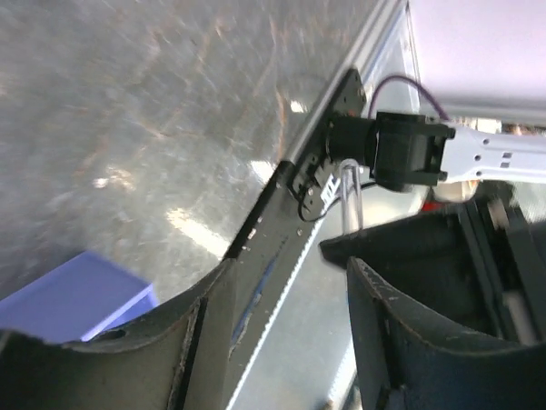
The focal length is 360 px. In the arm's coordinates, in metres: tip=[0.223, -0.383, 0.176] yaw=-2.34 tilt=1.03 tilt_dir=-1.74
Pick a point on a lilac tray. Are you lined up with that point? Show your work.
Lilac tray: pixel (87, 295)
Going straight down, the gripper lands at: (92, 194)
Error right in the image ≈ -0.035 m
Error up in the image ≈ -0.045 m
Image right, in the arm's axes = (cos(yaw), sin(yaw)) = (cos(-2.34), sin(-2.34)) = (-0.696, -0.718)
Image up, in the arm's axes = (-sin(yaw), cos(yaw)) = (0.718, -0.696)
Move = error right × image right + error up × image up = -0.035 × (-0.696, -0.718) + (-0.045) × (0.718, -0.696) = (-0.008, 0.056) m
Goal = tip + move = (0.223, -0.383) + (-0.008, 0.056) = (0.215, -0.327) m
Distance to move = √((-0.008)² + 0.056²) = 0.057 m
Lined up (within 0.02 m)? 0.057 ≥ 0.02, so no
